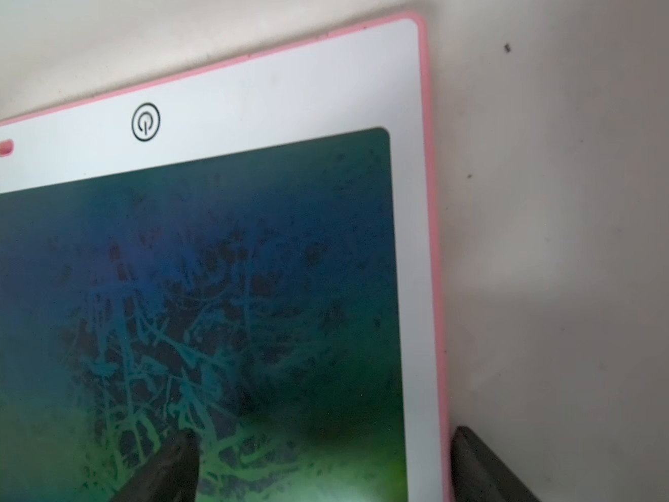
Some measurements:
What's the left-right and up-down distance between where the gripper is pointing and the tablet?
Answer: Left by 3.7cm; up by 3.4cm.
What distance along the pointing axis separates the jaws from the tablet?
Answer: 3.2cm.
